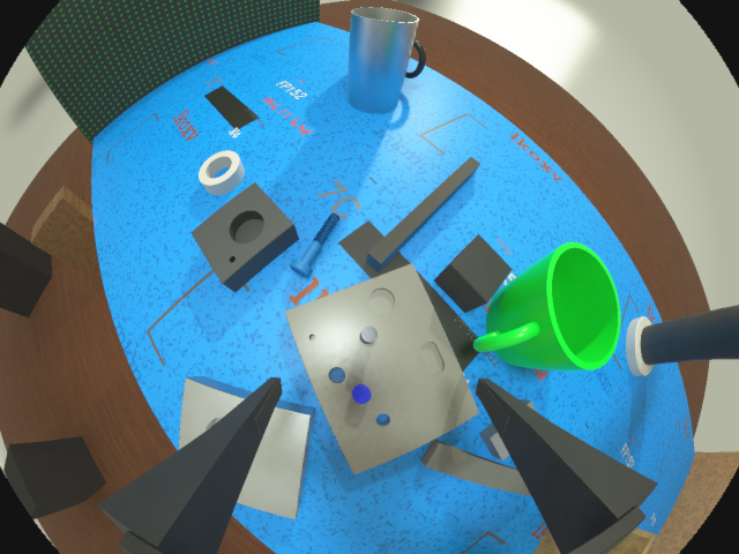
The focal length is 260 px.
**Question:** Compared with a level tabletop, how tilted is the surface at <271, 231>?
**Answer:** 1 degree

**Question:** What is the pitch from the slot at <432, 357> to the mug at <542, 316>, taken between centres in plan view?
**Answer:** 10.4 cm

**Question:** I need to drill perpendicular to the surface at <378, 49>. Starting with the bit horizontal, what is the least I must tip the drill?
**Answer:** 0 degrees

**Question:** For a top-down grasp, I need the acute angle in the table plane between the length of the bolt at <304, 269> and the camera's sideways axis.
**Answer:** 63 degrees

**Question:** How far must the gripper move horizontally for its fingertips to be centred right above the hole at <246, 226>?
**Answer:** 15.9 cm

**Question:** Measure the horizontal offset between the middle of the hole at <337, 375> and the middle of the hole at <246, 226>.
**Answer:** 14.1 cm

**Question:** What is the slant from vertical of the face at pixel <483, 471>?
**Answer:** 90 degrees

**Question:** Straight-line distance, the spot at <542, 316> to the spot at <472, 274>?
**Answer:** 6.5 cm

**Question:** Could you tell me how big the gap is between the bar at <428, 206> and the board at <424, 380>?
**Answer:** 0.7 cm

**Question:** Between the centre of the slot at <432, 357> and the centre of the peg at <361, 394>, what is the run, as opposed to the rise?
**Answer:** 6.2 cm

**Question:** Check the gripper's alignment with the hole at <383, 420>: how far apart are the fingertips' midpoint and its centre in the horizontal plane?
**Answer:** 3.3 cm

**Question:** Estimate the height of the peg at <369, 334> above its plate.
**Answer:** 2.1 cm

